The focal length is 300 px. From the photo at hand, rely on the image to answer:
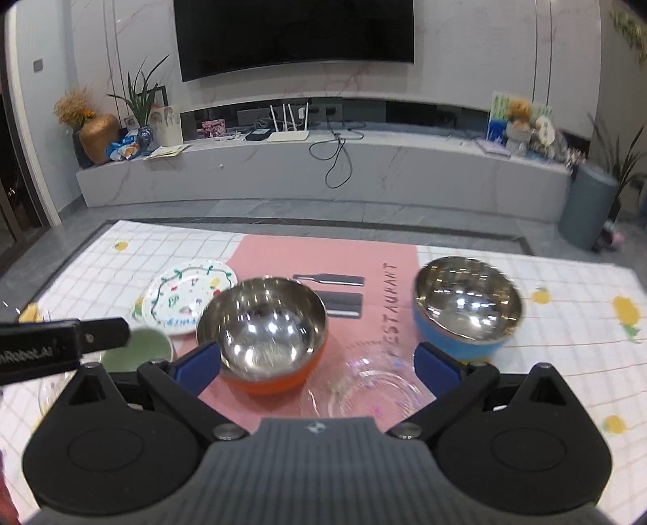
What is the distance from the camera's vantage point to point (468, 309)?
1.020ft

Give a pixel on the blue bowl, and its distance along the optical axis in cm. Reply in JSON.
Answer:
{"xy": [465, 307], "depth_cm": 31.2}

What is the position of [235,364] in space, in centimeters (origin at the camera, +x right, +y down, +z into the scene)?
(-8.1, 9.0, 27.8)

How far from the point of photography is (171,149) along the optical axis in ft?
4.91

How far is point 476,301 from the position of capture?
0.31m

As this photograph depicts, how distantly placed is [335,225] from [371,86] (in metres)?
0.75

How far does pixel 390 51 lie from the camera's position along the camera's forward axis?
42.28 inches

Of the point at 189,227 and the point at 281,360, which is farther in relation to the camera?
the point at 189,227

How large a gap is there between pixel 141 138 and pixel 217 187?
2.004ft

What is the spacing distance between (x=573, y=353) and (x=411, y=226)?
1029mm

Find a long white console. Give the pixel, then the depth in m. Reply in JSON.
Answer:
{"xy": [269, 171], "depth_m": 1.410}

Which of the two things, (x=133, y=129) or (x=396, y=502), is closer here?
(x=396, y=502)

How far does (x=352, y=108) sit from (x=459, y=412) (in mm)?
1605

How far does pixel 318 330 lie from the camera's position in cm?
27.6

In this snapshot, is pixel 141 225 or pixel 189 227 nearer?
pixel 141 225

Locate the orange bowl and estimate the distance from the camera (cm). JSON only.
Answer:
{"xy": [263, 323], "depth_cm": 30.9}

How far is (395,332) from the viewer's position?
1.115ft

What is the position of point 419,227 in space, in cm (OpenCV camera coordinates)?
(43.6, -19.3, 125.6)

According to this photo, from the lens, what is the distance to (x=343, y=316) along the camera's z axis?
0.36 m

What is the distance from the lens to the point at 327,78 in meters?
1.30
